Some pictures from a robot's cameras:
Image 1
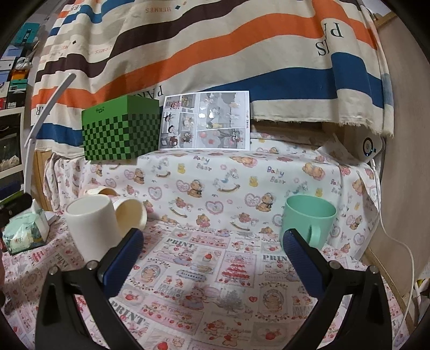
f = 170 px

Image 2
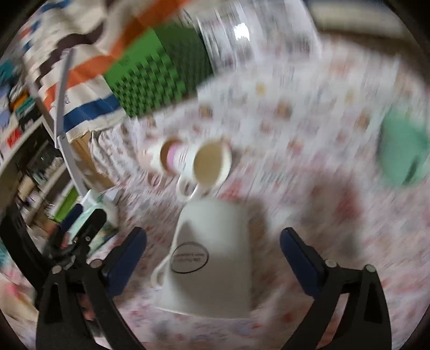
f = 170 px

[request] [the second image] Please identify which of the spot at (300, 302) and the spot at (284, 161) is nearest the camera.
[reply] The closer one is the spot at (300, 302).
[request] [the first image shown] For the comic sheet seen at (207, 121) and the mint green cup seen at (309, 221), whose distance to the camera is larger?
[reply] The farther one is the comic sheet.
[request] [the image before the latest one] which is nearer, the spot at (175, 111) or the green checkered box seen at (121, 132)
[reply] The nearer one is the green checkered box seen at (121, 132).
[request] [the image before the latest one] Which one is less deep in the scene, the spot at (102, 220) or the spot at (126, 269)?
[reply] That's the spot at (126, 269).
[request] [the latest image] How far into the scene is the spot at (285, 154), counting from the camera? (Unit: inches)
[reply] 10.6 inches.
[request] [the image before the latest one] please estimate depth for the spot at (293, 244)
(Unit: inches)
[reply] I'd say 3.5 inches.
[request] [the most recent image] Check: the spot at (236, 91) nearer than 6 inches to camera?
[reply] No
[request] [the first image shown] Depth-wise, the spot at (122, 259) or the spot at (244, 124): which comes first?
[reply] The nearer one is the spot at (122, 259).
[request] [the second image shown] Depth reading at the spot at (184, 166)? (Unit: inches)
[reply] Its depth is about 9.7 inches.
